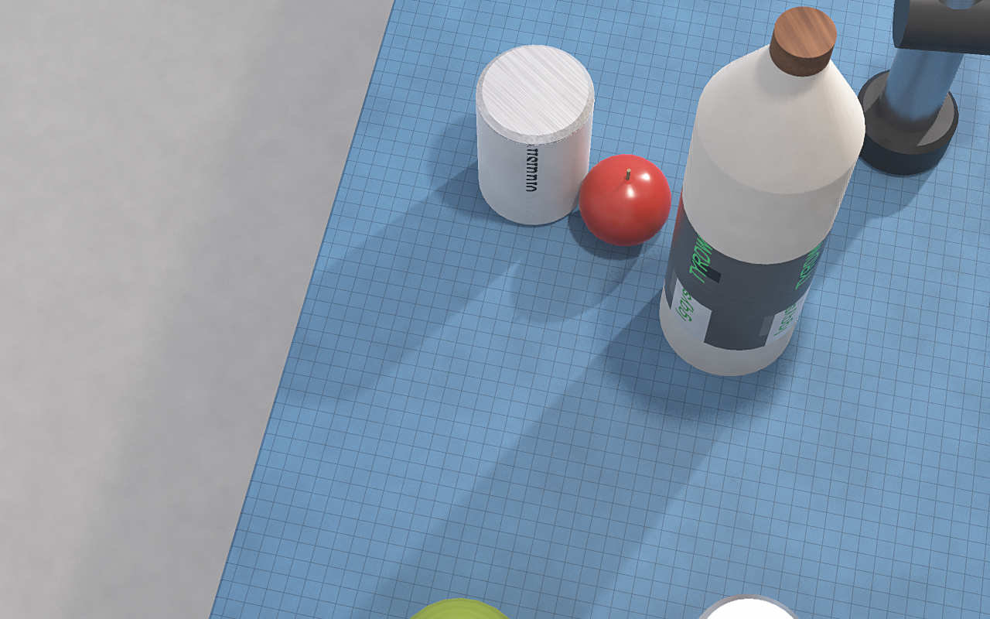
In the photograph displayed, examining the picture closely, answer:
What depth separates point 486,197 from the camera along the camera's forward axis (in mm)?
1073

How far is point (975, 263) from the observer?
1061 mm

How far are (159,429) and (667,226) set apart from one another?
44.11 inches

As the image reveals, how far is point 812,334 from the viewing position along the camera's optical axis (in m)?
1.04

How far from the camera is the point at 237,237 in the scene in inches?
84.77

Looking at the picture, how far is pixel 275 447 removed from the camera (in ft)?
3.31

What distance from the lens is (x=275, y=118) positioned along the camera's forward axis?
88.02 inches

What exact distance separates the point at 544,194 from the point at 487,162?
1.67 inches

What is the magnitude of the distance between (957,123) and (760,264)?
0.869ft

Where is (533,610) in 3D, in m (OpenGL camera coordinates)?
(0.023, -0.181, -0.961)

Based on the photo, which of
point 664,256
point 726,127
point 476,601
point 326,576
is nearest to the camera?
point 726,127

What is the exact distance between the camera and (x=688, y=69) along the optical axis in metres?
1.13

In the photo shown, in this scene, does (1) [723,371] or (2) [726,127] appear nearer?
(2) [726,127]

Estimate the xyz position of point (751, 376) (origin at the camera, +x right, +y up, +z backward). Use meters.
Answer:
(0.165, -0.043, -1.026)

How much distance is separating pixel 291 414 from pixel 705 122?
345mm

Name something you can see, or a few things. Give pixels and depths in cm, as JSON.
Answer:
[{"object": "bottle", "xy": [759, 197], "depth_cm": 82.5}]

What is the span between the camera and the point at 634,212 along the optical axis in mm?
1024

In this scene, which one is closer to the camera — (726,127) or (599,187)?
(726,127)
